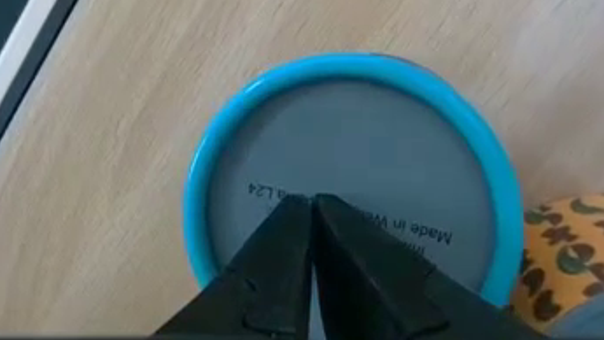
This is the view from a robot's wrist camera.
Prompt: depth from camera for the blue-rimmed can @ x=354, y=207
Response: 10.0 centimetres.

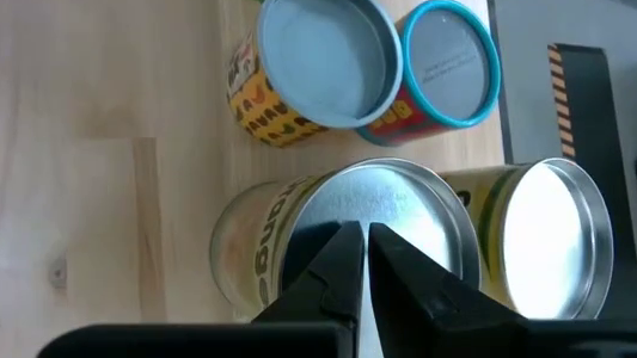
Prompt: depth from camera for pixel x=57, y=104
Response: 19.9 centimetres.

